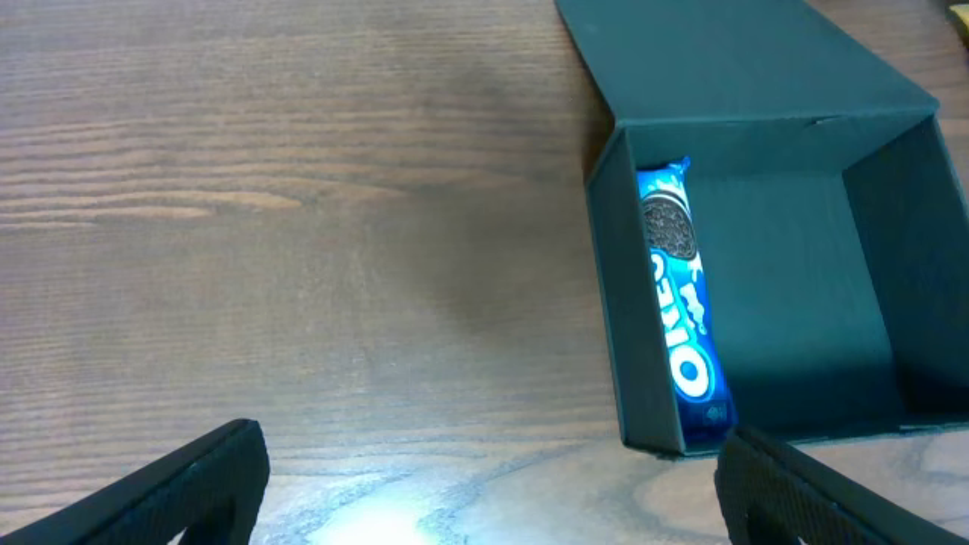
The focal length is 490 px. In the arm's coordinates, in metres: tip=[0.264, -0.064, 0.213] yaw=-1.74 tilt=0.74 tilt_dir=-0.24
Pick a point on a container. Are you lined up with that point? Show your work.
Container: pixel (788, 91)
Where the gripper would land, going straight down: (462, 424)
Offset right in the picture ≈ 0.191 m
Offset up in the picture ≈ 0.196 m
Picture right, in the arm's axes = (cos(yaw), sin(yaw)) = (cos(-1.74), sin(-1.74)) = (-0.168, -0.986)
Picture up, in the arm's axes = (-sin(yaw), cos(yaw)) = (0.986, -0.168)
Move = offset right × picture right + offset up × picture up = 0.191 × (-0.168, -0.986) + 0.196 × (0.986, -0.168) = (0.161, -0.221) m
Target = tip + move = (0.264, -0.064) + (0.161, -0.221) = (0.425, -0.285) m
Length of the move = √(0.161² + (-0.221)²) = 0.273 m
Lined up (within 0.02 m)? 0.273 ≥ 0.02, so no
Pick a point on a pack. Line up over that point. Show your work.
Pack: pixel (677, 309)
Where the gripper would land, going straight down: (462, 424)
Offset right in the picture ≈ 0.126 m
Offset up in the picture ≈ 0.067 m
Picture right, in the arm's axes = (cos(yaw), sin(yaw)) = (cos(-1.74), sin(-1.74)) = (-0.168, -0.986)
Picture up, in the arm's axes = (-sin(yaw), cos(yaw)) = (0.986, -0.168)
Move = offset right × picture right + offset up × picture up = 0.126 × (-0.168, -0.986) + 0.067 × (0.986, -0.168) = (0.045, -0.135) m
Target = tip + move = (0.264, -0.064) + (0.045, -0.135) = (0.309, -0.199) m
Length of the move = √(0.045² + (-0.135)²) = 0.142 m
Lined up to begin with (within 0.02 m)? 0.142 ≥ 0.02, so no
